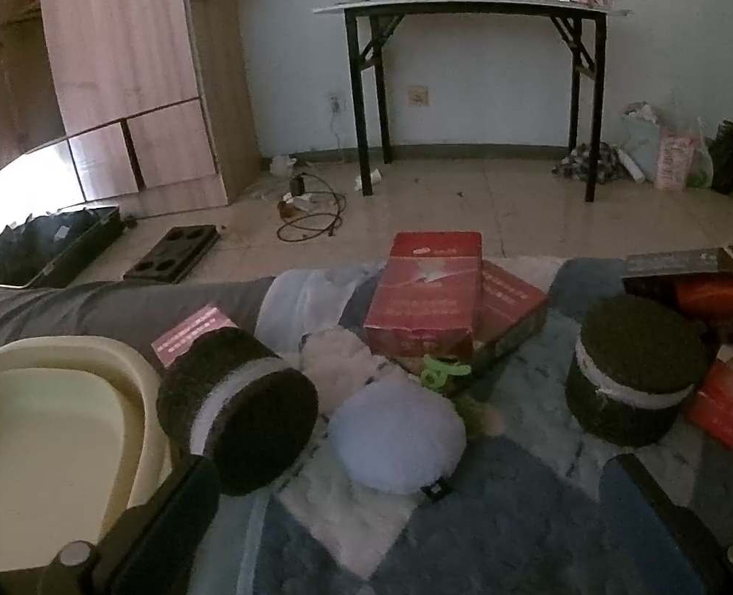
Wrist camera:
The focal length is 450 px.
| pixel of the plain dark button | no plain dark button in this image |
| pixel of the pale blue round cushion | [400, 434] |
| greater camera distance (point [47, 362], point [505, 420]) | point [47, 362] |
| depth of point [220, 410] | 7.4 inches |
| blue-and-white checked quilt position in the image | [486, 580] |
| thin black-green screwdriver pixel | thin black-green screwdriver not found |
